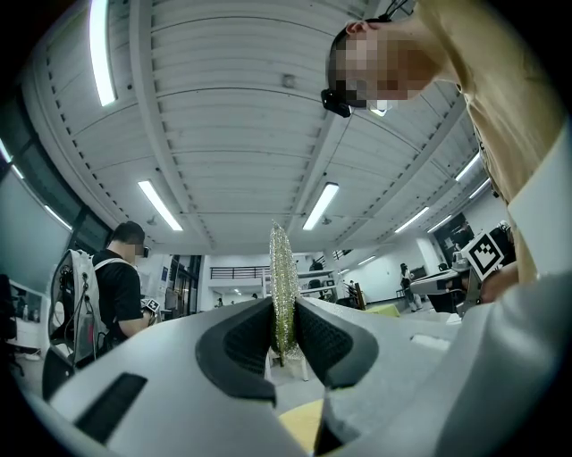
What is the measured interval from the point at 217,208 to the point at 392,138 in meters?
3.251

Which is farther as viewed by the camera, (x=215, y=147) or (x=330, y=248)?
(x=330, y=248)

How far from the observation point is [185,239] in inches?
125.66

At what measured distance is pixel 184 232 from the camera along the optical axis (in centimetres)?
291.9

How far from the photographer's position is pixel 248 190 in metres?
2.194

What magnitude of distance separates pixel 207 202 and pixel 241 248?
6.218ft

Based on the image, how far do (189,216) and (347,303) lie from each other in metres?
2.967

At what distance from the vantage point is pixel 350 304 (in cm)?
166.5

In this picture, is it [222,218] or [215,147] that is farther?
[222,218]

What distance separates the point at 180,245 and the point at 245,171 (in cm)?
305.5

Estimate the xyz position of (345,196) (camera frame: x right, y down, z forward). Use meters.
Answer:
(1.238, -0.706, 2.635)

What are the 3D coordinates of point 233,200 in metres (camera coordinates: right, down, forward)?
(-0.941, -0.551, 2.334)

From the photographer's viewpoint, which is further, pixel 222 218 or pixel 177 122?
pixel 222 218

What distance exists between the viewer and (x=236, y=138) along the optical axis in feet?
4.676

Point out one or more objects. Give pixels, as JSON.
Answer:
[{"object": "cloth", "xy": [283, 288]}]

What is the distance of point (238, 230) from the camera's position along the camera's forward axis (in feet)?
10.625

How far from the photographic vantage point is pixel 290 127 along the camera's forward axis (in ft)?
4.587

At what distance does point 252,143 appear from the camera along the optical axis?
4.957 feet
